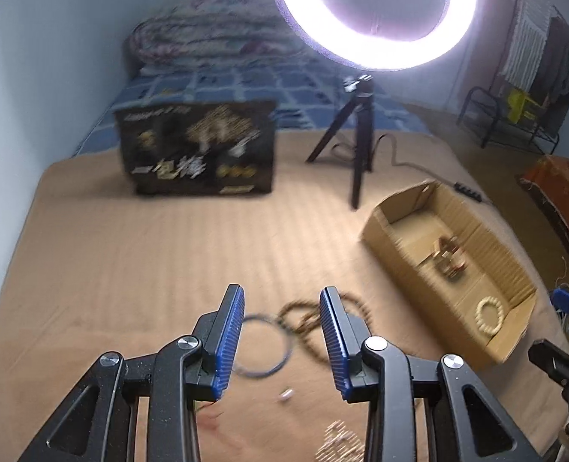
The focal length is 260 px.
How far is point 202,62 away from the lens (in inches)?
33.07

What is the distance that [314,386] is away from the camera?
23.2 centimetres

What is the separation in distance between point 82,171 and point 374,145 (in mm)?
619

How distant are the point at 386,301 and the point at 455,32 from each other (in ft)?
1.227

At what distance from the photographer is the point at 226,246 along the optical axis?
13.21 inches

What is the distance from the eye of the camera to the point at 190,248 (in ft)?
1.072

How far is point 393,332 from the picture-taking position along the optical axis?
0.901 ft

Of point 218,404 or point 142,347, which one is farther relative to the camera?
point 142,347

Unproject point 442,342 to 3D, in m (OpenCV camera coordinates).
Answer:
(0.196, 0.139, 0.264)

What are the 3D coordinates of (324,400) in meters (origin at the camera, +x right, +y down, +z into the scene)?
(0.040, 0.169, 0.223)

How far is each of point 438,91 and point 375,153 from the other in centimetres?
176.7

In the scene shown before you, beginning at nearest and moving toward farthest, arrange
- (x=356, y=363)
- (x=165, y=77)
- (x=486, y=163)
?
1. (x=356, y=363)
2. (x=165, y=77)
3. (x=486, y=163)

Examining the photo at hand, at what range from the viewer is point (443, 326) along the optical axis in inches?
9.94

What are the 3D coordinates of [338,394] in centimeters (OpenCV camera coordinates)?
(5.5, 16.5, 22.8)

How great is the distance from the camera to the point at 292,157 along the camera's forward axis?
1.567ft

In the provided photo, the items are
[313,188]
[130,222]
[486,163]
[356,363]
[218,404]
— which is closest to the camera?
[356,363]

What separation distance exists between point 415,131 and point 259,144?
528mm

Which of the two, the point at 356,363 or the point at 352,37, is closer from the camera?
the point at 356,363

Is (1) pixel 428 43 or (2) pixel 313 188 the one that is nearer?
(1) pixel 428 43

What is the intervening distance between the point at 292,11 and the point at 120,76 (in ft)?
2.786

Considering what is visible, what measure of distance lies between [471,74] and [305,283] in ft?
7.668

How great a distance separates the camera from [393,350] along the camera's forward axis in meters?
0.073

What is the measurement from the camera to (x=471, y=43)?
1251 millimetres
